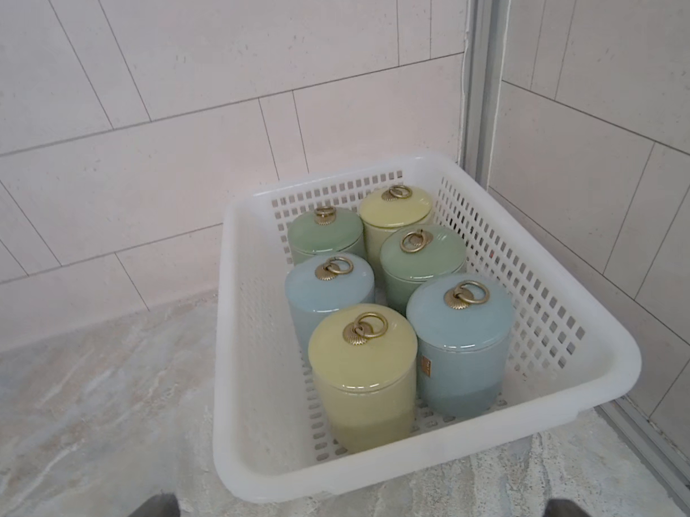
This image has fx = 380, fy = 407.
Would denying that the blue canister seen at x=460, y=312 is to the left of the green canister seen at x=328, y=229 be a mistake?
no
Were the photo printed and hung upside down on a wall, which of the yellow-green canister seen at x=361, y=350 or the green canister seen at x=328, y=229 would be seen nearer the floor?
the green canister
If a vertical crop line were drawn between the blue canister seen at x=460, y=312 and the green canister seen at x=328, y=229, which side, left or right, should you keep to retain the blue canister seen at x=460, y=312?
right
